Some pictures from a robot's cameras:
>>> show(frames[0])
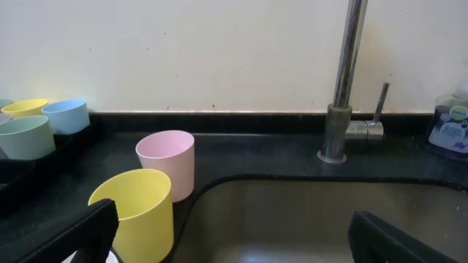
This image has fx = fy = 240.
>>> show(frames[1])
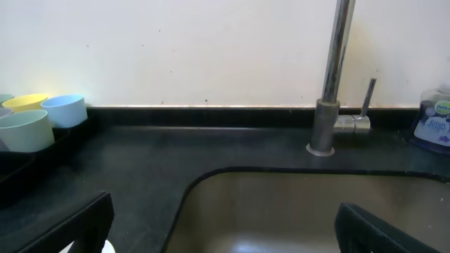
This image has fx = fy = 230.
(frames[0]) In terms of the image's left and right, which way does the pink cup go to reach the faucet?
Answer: right
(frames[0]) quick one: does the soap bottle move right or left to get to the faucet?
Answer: left
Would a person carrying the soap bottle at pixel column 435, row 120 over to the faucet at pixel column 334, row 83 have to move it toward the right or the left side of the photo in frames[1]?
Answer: left
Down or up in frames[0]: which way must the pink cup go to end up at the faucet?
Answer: up
